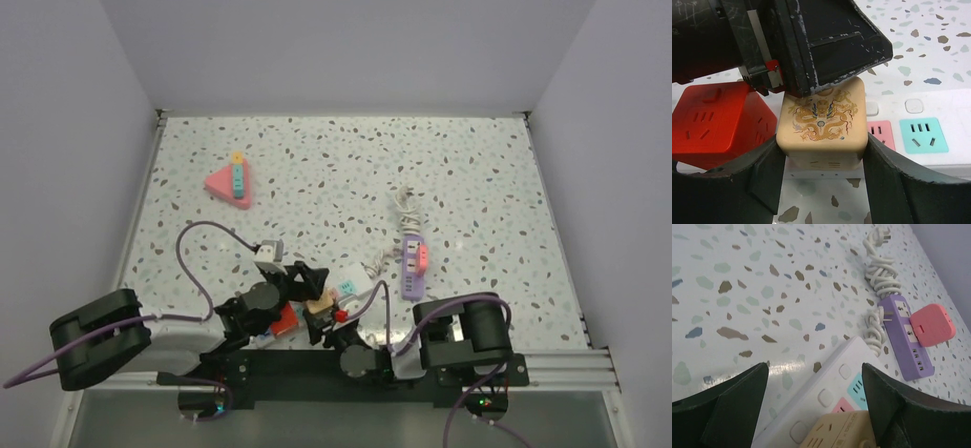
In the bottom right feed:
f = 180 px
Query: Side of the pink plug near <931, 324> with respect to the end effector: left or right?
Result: Right
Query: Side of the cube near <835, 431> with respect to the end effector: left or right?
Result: Right
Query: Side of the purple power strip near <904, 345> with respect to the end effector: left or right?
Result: Right
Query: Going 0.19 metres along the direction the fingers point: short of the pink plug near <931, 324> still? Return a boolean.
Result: False
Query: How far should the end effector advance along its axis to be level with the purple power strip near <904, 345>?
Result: 11.3 centimetres
